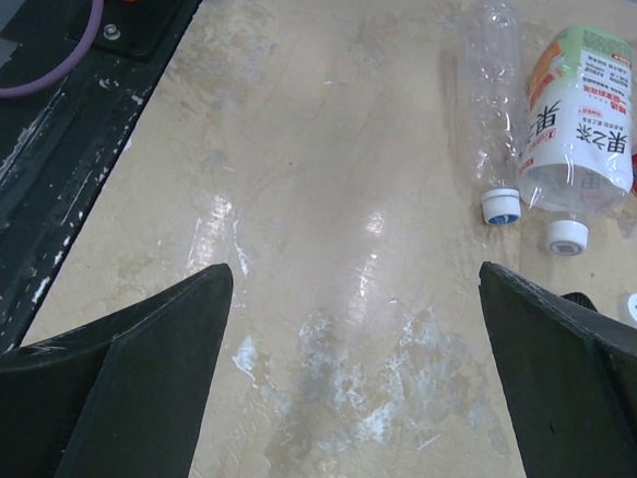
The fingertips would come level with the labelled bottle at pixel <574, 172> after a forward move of 17 centimetres.
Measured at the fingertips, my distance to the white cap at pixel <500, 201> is 24 centimetres.
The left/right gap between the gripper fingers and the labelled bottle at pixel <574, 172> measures 17 centimetres to the right.
